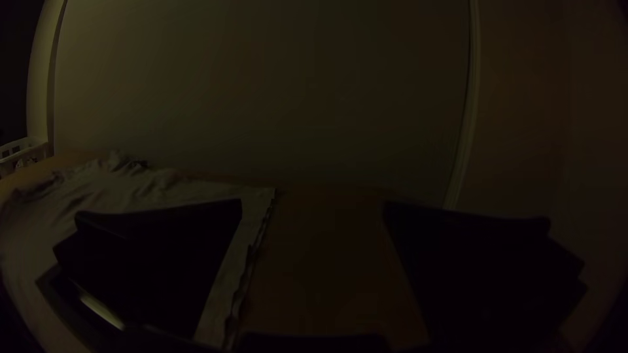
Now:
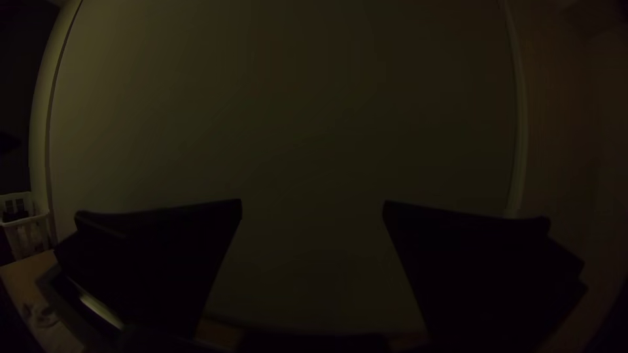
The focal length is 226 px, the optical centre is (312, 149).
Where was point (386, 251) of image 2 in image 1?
[359, 88]
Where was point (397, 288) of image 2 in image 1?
[372, 128]
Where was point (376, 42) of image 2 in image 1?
out of view
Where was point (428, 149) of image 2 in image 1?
[386, 14]
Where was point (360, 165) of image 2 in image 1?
[334, 19]
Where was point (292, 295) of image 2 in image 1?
[281, 132]
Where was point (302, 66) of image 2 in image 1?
out of view
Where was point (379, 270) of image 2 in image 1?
[355, 106]
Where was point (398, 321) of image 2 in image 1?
[378, 172]
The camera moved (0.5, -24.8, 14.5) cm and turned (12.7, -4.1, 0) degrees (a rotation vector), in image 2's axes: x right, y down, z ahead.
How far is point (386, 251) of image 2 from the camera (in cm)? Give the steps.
In image 1: (359, 88)
Lens distortion: too large to triangulate
Estimated depth: about 42.1 cm
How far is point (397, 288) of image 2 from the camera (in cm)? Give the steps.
In image 1: (372, 128)
Lens distortion: too large to triangulate
Estimated depth: about 41.8 cm
